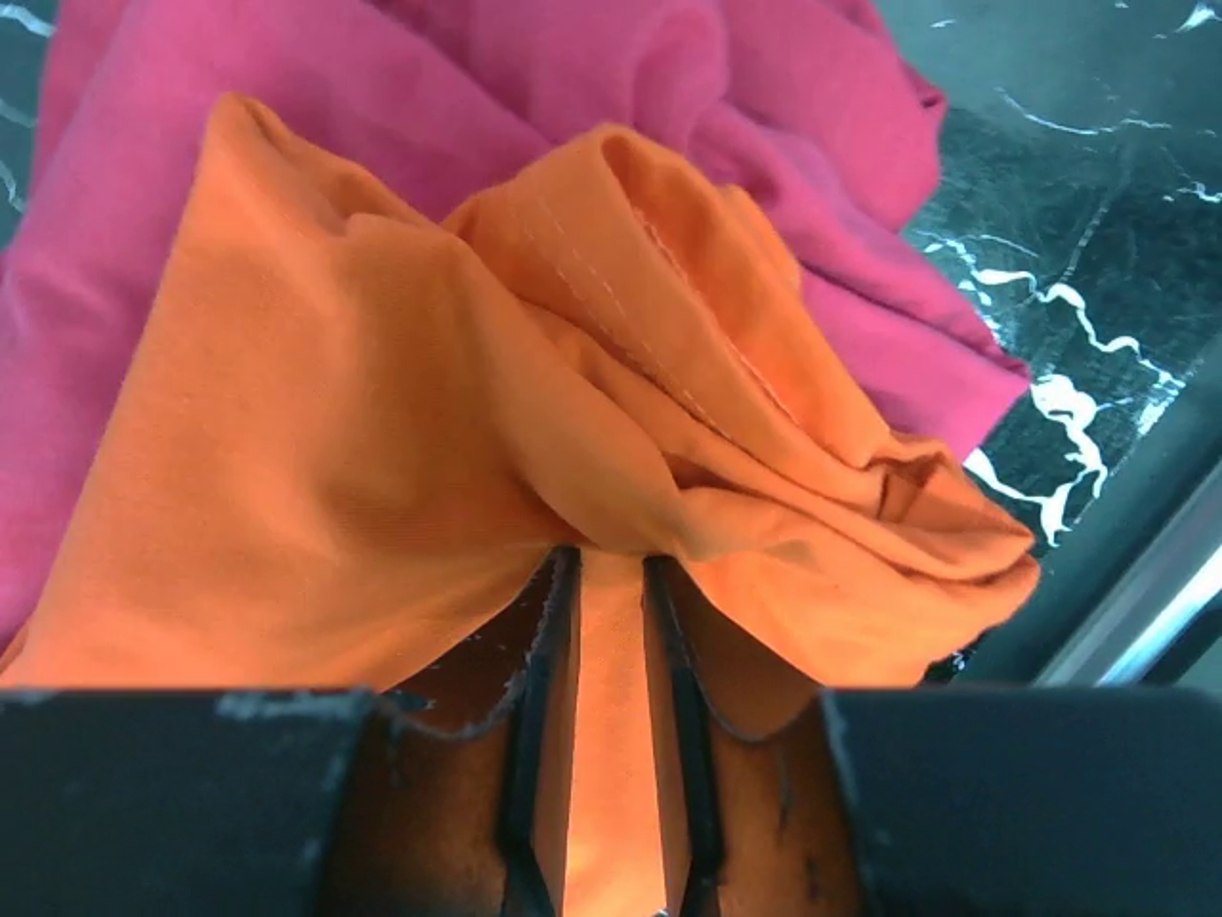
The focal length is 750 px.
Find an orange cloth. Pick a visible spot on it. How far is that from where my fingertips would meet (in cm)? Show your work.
Where the fingertips would meet: at (609, 564), depth ≈ 14.9 cm
Orange cloth: at (379, 405), depth ≈ 13.4 cm
Forward = object depth − fingertip depth = 13.4 − 14.9 = -1.5 cm
Right of the fingertips ≈ -4.1 cm
Down from the fingertips ≈ -3.0 cm
Straight-line distance = √(forward² + right² + down²) = √((-1.5)² + (-4.1)² + (-3.0)²) = 5.3 cm
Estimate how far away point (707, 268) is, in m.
0.128
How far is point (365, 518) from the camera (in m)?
0.141
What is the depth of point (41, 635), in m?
0.143
